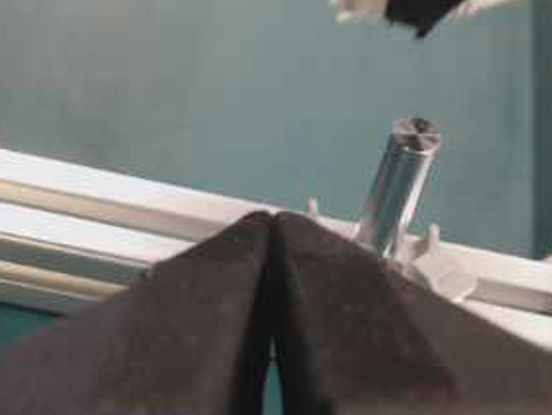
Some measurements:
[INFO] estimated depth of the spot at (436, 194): 40 cm.
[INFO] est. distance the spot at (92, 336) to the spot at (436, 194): 30 cm.
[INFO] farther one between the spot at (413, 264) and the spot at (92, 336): The spot at (413, 264).
